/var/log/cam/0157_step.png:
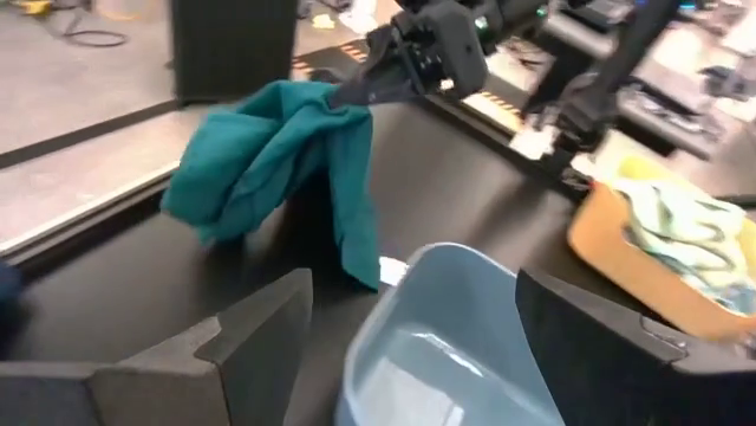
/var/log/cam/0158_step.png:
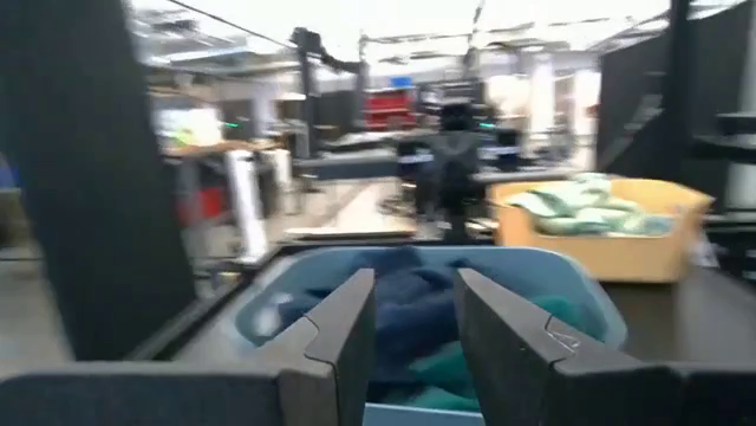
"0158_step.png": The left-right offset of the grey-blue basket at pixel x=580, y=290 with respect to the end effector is 15 cm to the right.
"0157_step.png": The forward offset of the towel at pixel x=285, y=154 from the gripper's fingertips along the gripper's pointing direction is 23 cm.
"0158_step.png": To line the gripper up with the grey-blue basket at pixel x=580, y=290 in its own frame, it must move 11 cm down.
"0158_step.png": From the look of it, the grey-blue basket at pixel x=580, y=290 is 31 cm from the camera.
